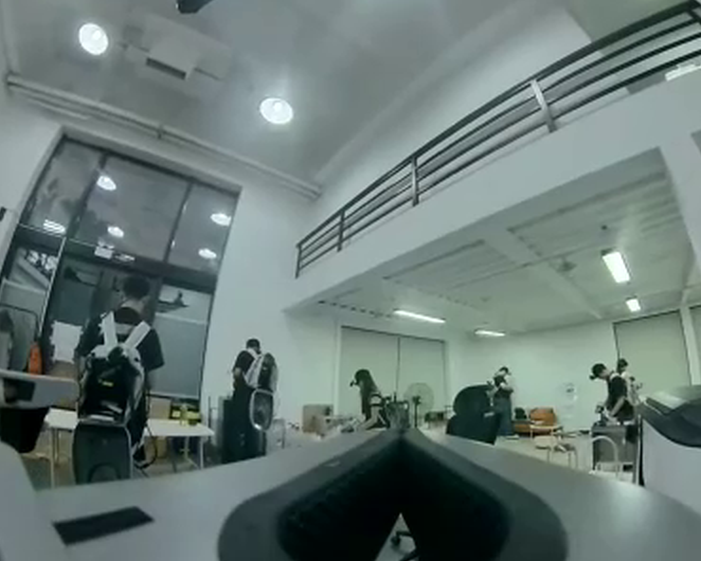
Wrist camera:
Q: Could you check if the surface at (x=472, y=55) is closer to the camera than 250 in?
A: yes
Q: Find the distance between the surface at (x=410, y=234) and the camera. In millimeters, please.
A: about 2930 mm
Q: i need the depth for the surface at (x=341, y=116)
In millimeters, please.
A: about 4781 mm
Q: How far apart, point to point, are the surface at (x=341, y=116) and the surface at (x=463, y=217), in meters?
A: about 3.575 m
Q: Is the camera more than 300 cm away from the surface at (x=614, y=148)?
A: no
